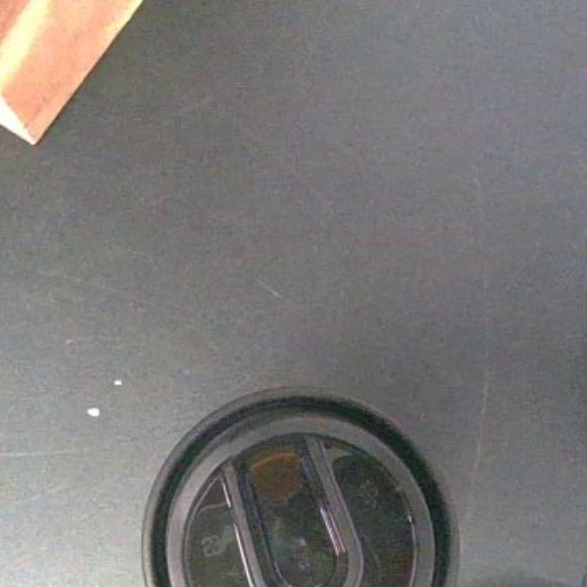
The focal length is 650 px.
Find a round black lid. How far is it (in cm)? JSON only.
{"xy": [300, 533], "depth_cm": 17.3}
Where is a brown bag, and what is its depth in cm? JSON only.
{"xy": [7, 41], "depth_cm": 27.1}
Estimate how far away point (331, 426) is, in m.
0.173
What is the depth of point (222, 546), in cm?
17.1
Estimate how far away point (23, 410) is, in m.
0.301
